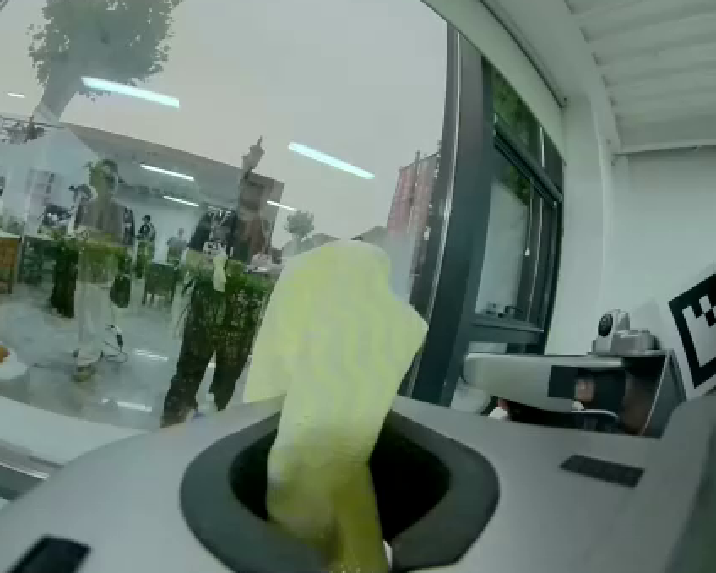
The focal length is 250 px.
(1) Do you think the point at <439, 294> or the yellow cloth @ <328, 382> is closer to the camera?
Solution: yellow cloth @ <328, 382>
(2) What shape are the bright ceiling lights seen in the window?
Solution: Long, thin strips
(3) Distance, the point at <463, 225> to the yellow cloth @ <328, 382>? Measure in meters. Digits only.
Solution: 0.869
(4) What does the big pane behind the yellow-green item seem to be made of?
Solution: Glass
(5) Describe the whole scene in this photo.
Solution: A pale yellow-green cloth-like item rises from a dark-rimmed opening in a grey surface. Behind it is a large window with people, plants and bright lights showing in the glass. To the right are a dark window frame, a white wall and a small white device on a grey unit.
(6) By what amount is the point at <463, 316> deeper than the point at <292, 423>? Measure in meters. Digits only.
Solution: 0.704
(7) Range to the point at <455, 354>? Measure in meters. Digits only.
Solution: 0.795
